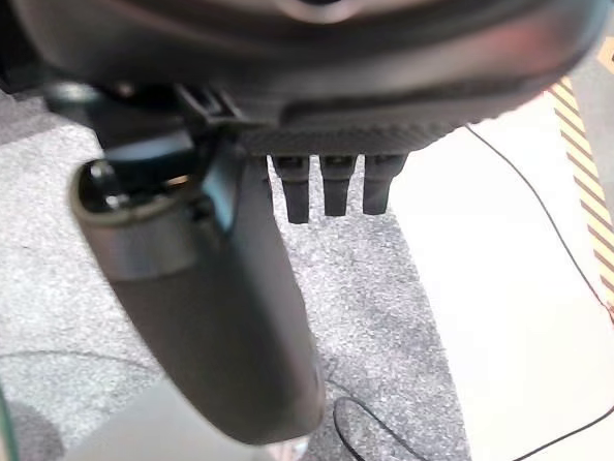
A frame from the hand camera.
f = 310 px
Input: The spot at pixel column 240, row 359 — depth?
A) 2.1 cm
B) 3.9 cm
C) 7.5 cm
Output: C
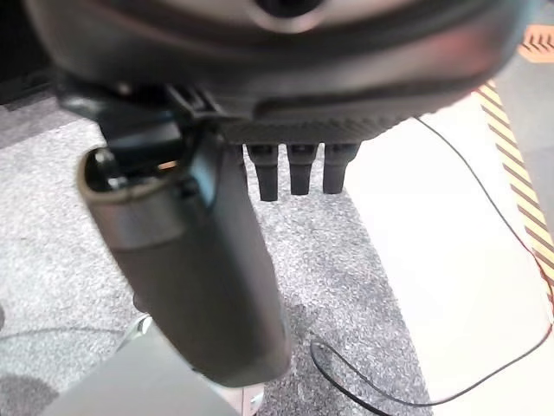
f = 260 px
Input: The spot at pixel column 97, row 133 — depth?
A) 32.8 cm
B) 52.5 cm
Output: B
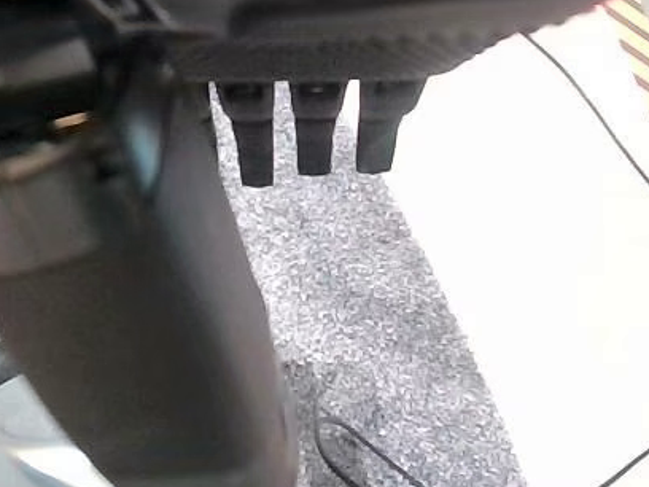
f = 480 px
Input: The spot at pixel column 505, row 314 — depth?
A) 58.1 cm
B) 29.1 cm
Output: A
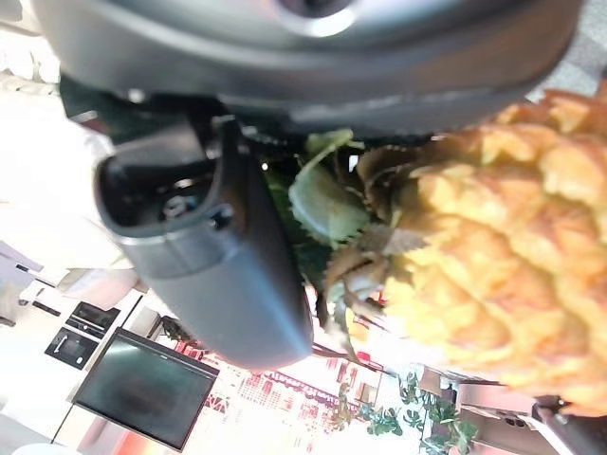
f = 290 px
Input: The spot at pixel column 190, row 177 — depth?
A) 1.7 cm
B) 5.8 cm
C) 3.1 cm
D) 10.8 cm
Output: B
